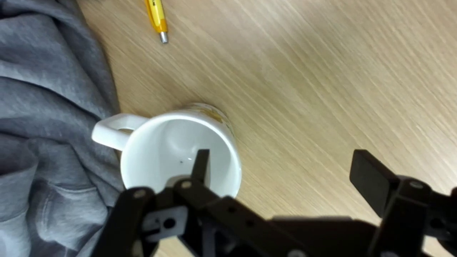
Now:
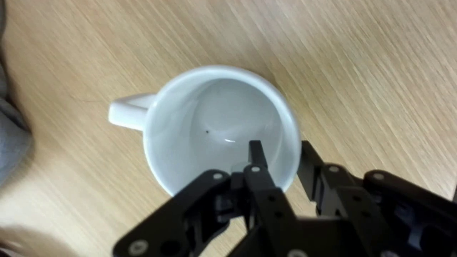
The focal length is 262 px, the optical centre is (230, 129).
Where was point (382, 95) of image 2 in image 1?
[441, 143]
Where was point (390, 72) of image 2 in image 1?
[445, 127]
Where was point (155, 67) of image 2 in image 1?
[255, 145]
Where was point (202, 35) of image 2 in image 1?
[295, 116]
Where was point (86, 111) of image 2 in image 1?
hidden
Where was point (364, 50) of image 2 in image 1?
[425, 113]
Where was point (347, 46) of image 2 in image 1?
[412, 112]
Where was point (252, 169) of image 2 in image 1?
on the gripper
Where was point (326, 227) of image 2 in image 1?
on the gripper
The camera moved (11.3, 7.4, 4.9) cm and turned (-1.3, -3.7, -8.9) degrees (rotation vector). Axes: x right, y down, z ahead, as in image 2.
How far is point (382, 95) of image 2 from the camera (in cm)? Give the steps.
Same point in image 1: (441, 143)
Lens distortion: small
Corrected for the turn = (441, 143) rotated by (1.3, 3.7, 8.9) degrees = (465, 173)
Shift in x = 465 - 382 = 83 px
Pixels from centre = 465 - 230 = 235 px
Depth = (focal length · move right - pixels from centre · move ahead) / shift = (262 · 11.3 - 235 · 4.9) / 83 = (2960.6 - 1151.5) / 83 = 1809.1 / 83 = 21.8 cm
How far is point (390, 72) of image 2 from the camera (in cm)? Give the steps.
Same point in image 1: (445, 127)
Lens distortion: small
Corrected for the turn = (445, 127) rotated by (1.3, 3.7, 8.9) degrees = (473, 157)
Shift in y = 157 - 72 = 85 px
Pixels from centre = 157 - 129 = 28 px
Depth = (focal length · move down - pixels from centre · move ahead) / shift = (262 · 7.4 - 28 · 4.9) / 85 = (1938.8 - 137.2) / 85 = 1801.6 / 85 = 21.2 cm
